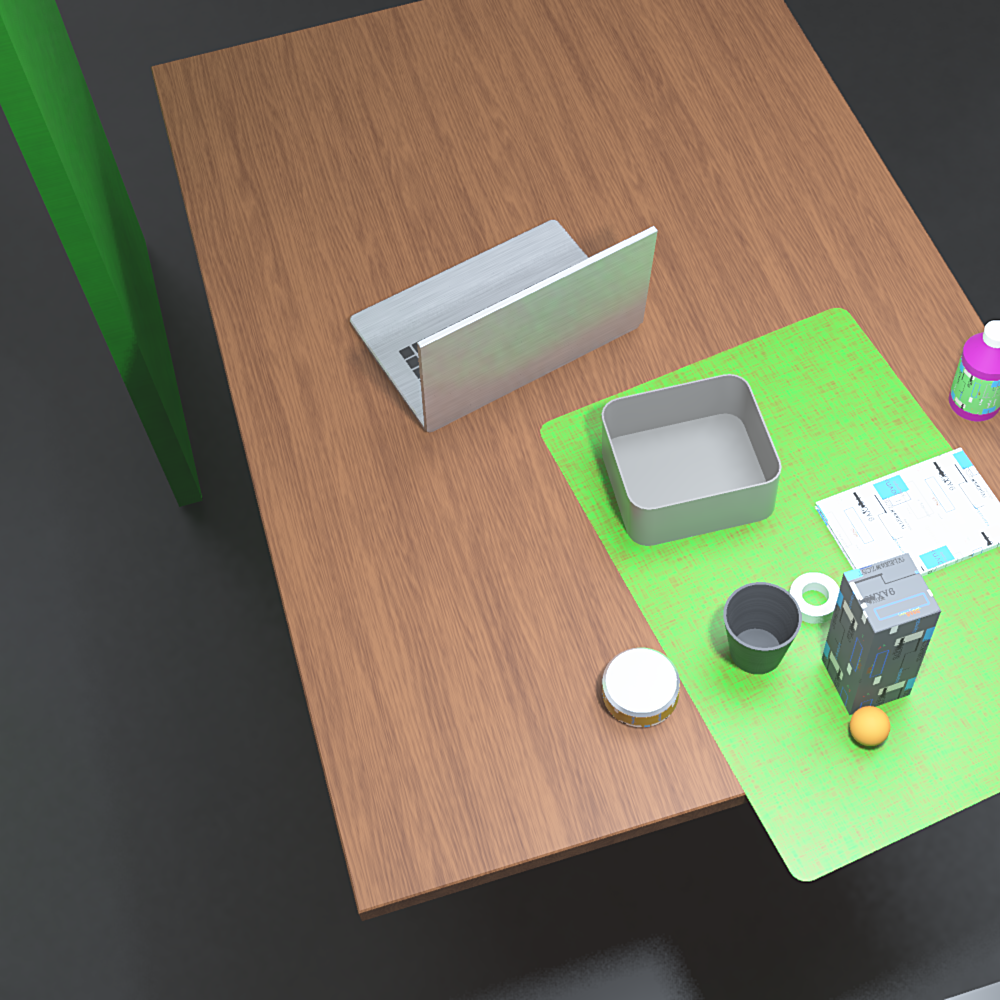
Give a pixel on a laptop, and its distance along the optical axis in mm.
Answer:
(508, 327), 1797 mm

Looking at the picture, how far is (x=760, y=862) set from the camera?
2339 millimetres

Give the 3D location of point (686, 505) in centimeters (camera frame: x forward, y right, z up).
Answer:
(174.3, 21.4, -0.6)

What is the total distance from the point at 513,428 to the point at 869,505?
44.6 cm

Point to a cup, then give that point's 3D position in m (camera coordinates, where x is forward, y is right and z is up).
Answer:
[761, 625], at (1.723, 0.297, -0.143)

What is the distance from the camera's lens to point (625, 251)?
70.83 inches

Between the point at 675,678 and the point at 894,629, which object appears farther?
the point at 675,678

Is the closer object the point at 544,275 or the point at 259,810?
the point at 544,275

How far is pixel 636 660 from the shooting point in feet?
5.520

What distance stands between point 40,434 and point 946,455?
175.5 cm

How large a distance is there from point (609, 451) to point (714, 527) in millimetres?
154

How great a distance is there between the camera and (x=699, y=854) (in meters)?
2.352

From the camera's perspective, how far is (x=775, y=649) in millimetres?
1626

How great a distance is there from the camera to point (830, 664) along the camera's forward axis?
167.9 cm

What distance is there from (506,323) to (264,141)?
2.094 feet

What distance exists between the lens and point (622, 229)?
2079 mm

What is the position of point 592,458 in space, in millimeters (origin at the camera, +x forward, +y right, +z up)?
(1875, 114, 51)

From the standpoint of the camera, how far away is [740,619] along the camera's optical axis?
67.21 inches

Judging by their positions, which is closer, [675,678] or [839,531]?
[675,678]
